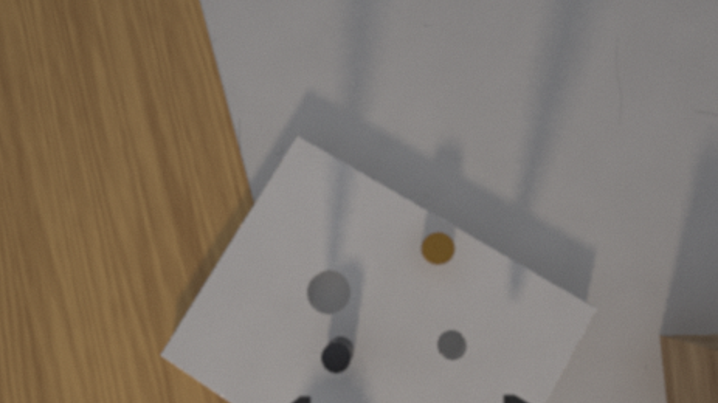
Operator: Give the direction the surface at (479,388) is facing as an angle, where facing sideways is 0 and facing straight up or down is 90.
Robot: About 90 deg
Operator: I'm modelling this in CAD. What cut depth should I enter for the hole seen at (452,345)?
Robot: About 0.009m
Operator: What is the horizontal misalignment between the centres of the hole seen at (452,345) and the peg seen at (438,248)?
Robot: About 0.039m
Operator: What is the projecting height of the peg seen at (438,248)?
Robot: About 0.007m
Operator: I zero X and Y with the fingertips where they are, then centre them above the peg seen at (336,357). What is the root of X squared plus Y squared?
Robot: About 0.030m
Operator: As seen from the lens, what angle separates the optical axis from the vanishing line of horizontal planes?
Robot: About 81 deg
